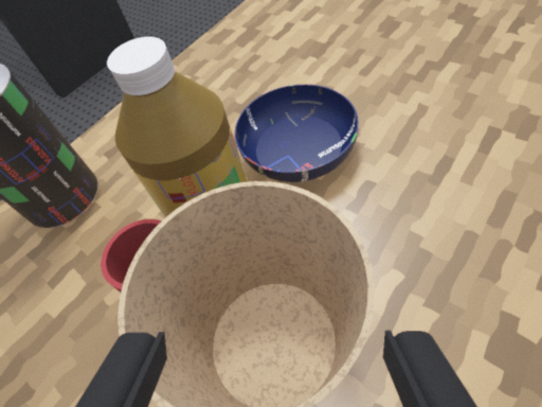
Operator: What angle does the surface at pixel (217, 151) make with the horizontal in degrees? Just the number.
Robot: 90
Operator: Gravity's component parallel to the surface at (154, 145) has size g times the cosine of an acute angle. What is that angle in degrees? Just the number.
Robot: 35
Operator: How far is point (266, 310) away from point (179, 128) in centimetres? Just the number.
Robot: 12.7
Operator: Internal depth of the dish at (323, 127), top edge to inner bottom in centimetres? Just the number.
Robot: 2.5
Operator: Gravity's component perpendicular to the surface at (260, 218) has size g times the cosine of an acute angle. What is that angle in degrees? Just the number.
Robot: 81
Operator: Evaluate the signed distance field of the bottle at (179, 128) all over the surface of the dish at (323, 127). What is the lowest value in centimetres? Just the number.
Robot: 1.0
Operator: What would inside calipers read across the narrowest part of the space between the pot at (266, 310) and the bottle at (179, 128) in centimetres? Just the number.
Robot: 2.5
